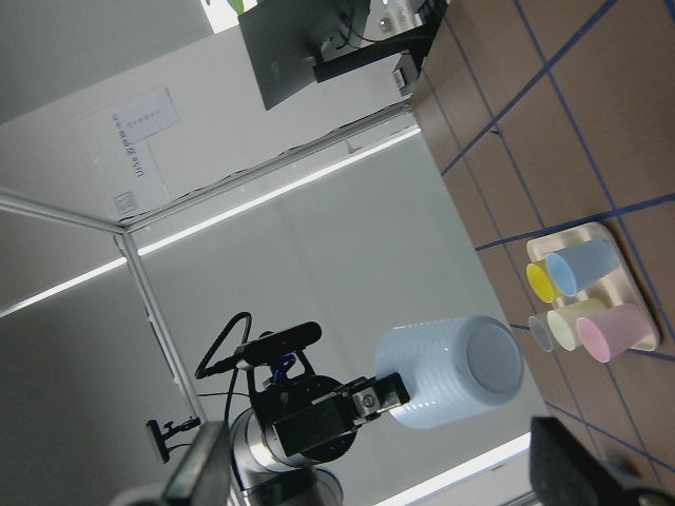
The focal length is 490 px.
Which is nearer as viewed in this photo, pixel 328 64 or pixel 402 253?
pixel 328 64

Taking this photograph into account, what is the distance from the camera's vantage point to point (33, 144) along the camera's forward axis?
258.9 cm

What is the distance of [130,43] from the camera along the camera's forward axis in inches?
104.06

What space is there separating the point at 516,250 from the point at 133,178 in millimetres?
2099

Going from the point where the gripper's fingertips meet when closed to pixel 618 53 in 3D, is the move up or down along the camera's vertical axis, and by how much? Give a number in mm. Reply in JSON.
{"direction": "up", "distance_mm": 296}

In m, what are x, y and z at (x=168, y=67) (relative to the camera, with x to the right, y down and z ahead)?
(-0.918, -0.991, 2.623)

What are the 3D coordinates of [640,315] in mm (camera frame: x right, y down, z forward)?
(458, 95, 744)

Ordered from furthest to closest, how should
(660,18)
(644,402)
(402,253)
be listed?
(402,253) → (644,402) → (660,18)

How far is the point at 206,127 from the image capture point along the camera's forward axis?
8.502 feet

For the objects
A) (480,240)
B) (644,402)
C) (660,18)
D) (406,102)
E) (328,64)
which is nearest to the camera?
(660,18)

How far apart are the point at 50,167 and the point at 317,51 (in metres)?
1.979

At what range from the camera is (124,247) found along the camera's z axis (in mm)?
1406

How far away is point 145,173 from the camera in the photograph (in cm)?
257.1

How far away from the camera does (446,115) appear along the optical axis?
1192mm

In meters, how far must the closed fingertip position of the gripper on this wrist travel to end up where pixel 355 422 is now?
0.175

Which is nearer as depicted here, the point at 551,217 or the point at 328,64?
the point at 551,217

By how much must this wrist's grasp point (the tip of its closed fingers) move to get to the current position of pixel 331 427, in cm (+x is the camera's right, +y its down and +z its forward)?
(-1.7, 5.7, 16.3)

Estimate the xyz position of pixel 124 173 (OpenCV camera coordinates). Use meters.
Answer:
(-1.126, -0.418, 2.570)

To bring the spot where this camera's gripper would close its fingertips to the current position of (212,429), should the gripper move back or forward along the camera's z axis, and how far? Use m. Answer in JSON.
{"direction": "back", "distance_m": 0.021}

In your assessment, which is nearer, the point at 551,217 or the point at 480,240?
the point at 551,217

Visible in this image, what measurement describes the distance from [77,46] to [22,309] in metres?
1.424

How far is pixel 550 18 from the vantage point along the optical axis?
26.46 inches

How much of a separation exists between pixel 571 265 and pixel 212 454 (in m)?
0.729

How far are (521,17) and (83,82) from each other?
8.417 ft

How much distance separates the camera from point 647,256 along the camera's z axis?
0.694 meters

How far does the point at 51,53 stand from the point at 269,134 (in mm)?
1275

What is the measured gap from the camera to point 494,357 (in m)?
0.313
